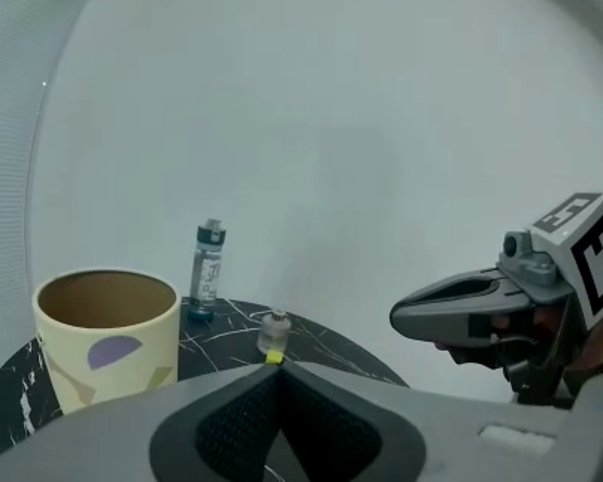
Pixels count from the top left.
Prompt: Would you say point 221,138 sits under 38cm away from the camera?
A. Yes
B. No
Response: B. No

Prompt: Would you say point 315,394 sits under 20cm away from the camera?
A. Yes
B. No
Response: A. Yes

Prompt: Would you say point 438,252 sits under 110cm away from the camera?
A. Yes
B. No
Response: A. Yes

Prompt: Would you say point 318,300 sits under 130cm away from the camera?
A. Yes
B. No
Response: A. Yes

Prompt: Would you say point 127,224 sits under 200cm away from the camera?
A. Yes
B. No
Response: A. Yes

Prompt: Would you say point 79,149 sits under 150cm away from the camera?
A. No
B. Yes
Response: B. Yes

